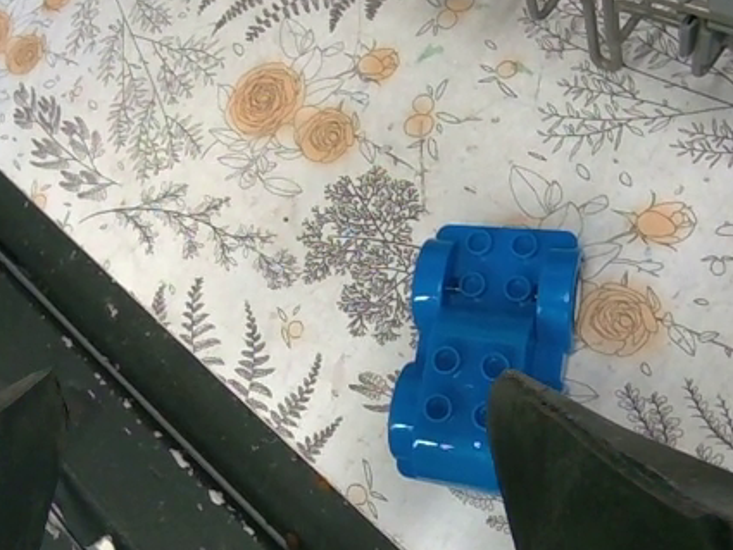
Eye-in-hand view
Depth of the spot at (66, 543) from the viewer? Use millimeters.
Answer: The camera is 317 millimeters from the spot at (66, 543).
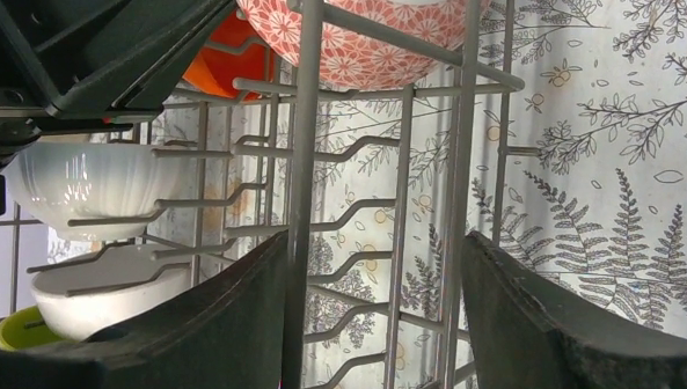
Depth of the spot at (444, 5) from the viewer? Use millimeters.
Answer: The camera is 185 millimeters from the spot at (444, 5).
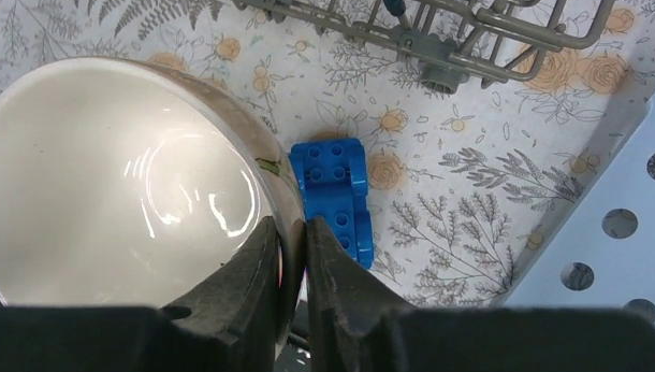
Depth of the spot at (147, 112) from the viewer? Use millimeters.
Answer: The camera is 164 millimeters from the spot at (147, 112).
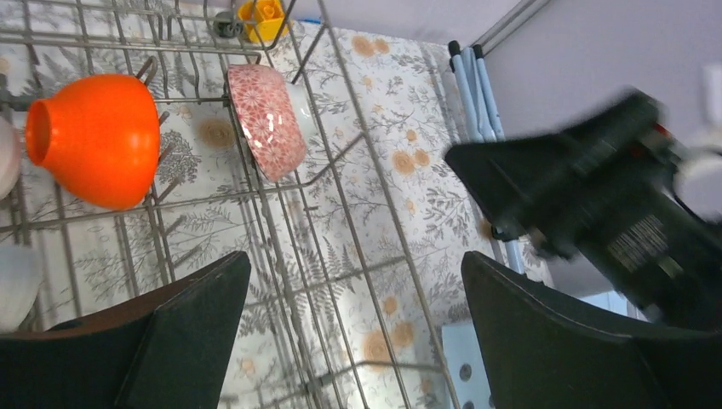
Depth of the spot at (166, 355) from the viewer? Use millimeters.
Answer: The camera is 85 millimeters from the spot at (166, 355).
